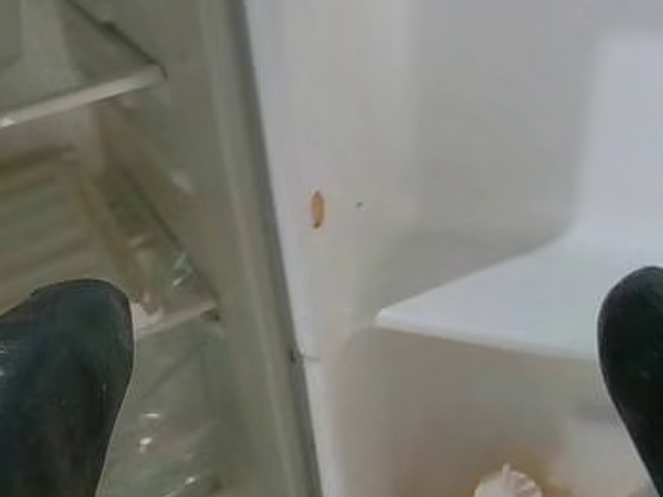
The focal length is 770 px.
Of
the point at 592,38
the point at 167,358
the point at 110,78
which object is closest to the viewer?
the point at 592,38

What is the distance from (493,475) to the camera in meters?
0.442

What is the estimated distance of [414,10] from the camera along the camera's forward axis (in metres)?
0.308

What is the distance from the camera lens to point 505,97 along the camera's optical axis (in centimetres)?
32.5

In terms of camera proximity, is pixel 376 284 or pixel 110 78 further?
pixel 110 78

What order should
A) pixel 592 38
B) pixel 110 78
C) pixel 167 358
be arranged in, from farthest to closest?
pixel 167 358, pixel 110 78, pixel 592 38

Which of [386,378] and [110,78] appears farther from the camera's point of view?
[110,78]

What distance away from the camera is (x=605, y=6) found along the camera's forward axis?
295mm

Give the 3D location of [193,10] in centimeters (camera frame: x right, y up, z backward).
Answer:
(-6.7, 11.5, -37.9)

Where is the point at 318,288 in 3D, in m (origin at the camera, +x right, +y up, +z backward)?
(-0.006, -0.016, -0.312)

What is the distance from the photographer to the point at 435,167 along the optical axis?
346 millimetres

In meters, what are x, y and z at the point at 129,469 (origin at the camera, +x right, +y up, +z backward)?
(-0.164, -0.179, -0.619)

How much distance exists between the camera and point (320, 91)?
27.4 centimetres

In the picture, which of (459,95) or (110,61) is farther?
(110,61)

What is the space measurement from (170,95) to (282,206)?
0.651 feet

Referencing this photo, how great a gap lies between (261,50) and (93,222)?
1.322 feet

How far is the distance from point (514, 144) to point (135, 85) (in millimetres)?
241

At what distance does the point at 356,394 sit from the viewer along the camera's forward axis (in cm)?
36.3

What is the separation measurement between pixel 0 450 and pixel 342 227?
0.251 meters

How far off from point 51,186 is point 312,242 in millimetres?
440

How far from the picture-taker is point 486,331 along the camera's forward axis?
31.2cm

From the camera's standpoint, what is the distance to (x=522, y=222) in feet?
1.142

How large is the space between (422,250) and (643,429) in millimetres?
256
